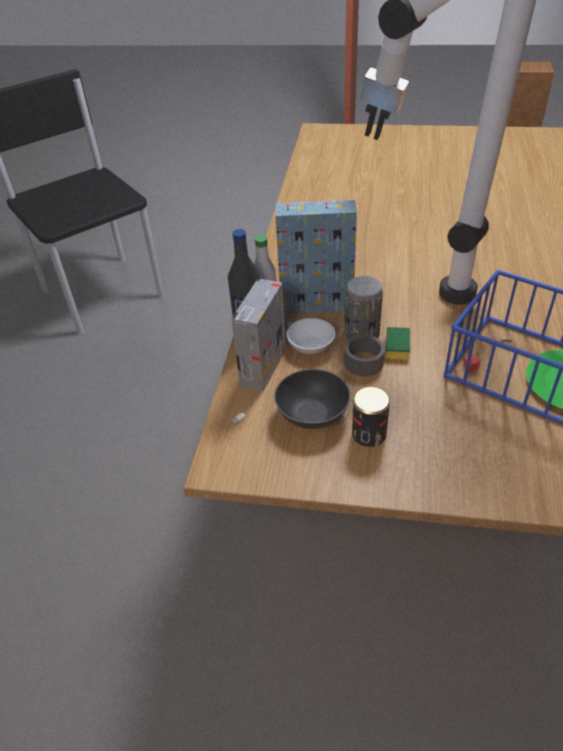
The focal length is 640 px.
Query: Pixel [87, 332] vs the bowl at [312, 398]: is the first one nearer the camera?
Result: no
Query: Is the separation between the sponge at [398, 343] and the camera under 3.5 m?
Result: yes
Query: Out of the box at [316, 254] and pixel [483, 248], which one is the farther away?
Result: pixel [483, 248]
